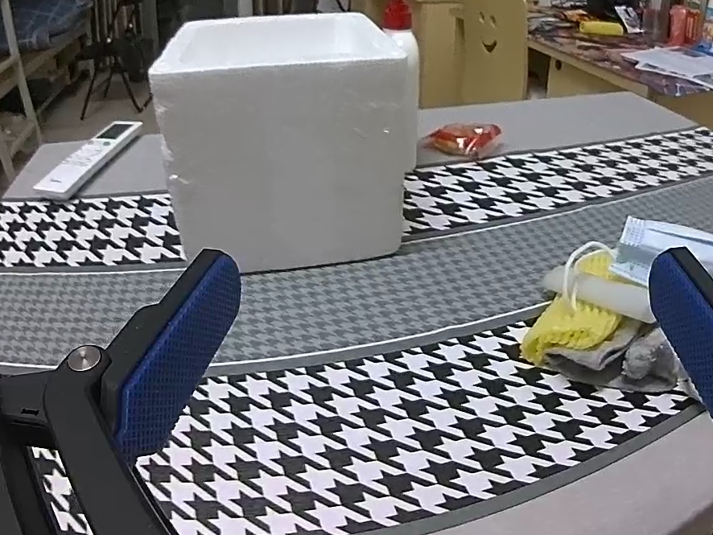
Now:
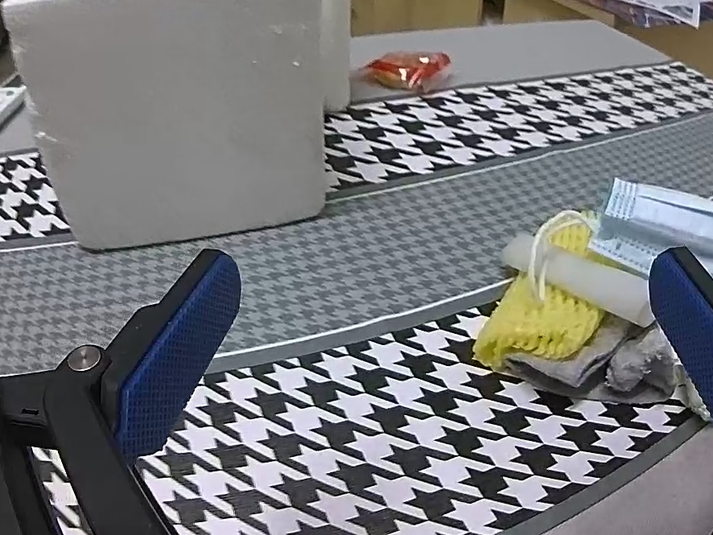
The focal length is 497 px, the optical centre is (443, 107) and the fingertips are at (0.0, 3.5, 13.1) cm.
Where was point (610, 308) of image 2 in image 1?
[625, 312]
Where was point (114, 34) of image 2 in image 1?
[246, 104]
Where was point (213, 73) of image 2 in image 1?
[323, 138]
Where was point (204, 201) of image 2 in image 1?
[304, 238]
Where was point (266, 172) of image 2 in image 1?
[355, 219]
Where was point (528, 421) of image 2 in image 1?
[561, 402]
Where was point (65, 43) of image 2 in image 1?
[203, 109]
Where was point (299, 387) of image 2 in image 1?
[384, 375]
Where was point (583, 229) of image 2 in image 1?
[605, 257]
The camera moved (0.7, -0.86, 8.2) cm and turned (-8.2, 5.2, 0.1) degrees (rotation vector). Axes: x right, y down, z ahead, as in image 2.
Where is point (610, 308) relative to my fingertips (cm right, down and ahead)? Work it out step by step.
In image 1: (625, 312)
Lens distortion: too large to triangulate
Estimated depth: about 19.8 cm
Right of the camera: about 7.4 cm
Down from the camera: about 8.9 cm
Offset = (right, down, depth) - fingertips = (7.4, 8.9, 19.8) - (0.0, 3.5, 13.1) = (7.4, 5.4, 6.7) cm
If I closed now, would that point be between the fingertips? no
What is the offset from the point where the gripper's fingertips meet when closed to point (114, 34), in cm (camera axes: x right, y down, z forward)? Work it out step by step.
In image 1: (246, 104)
Lens distortion: too large to triangulate
Estimated depth: about 19.6 cm
Right of the camera: about -15.6 cm
Down from the camera: about -3.4 cm
Offset = (right, down, depth) - fingertips = (-15.6, -3.4, 19.6) - (0.0, 3.5, 13.1) = (-15.6, -6.9, 6.5) cm
If I closed now, would that point be between the fingertips? no
